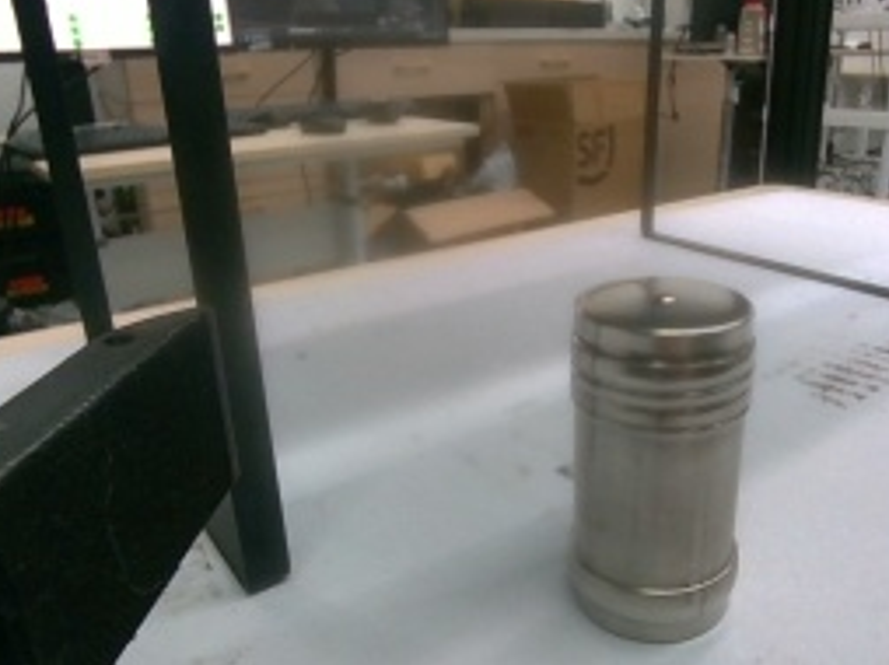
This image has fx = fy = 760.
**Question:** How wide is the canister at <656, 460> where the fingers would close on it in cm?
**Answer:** 4 cm

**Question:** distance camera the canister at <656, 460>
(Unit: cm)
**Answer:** Maybe 16 cm.

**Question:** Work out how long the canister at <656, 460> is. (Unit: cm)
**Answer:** Estimated 9 cm.

